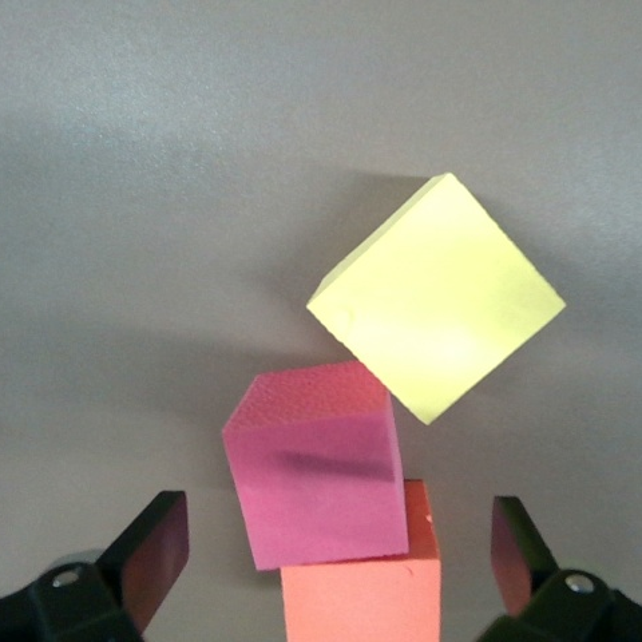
How far forward must the end effector still travel before its fingertips draw even with the orange cube located at x=379, y=598? Roughly is fine.
roughly 0.03 metres

Give the two-axis move, ignoring depth, that centers the gripper on the orange cube located at x=379, y=598. Roughly is fine.
right 0.01 metres; down 0.05 metres

